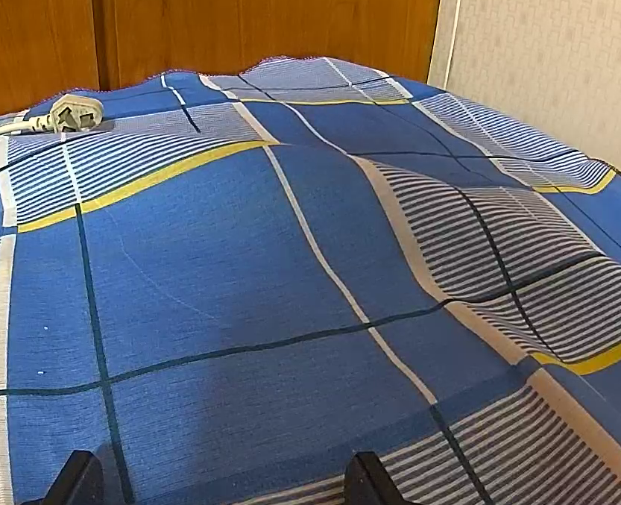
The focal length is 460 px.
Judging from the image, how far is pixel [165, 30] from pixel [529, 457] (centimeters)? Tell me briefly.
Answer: A straight line from pixel [165, 30] to pixel [529, 457] would be 43.1 centimeters long.
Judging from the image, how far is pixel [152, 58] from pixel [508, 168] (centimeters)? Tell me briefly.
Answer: A straight line from pixel [152, 58] to pixel [508, 168] would be 32.8 centimeters long.
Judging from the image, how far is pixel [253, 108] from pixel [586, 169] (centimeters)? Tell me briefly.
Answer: A straight line from pixel [253, 108] to pixel [586, 169] would be 29.7 centimeters long.
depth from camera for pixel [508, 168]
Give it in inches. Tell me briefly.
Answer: From the lens, pixel [508, 168] is about 13.2 inches away.
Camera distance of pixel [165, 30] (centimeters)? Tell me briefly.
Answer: Pixel [165, 30] has a depth from the camera of 38.7 centimeters.
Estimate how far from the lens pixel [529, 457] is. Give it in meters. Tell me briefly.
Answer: Seen from the camera, pixel [529, 457] lies at a depth of 0.122 meters.
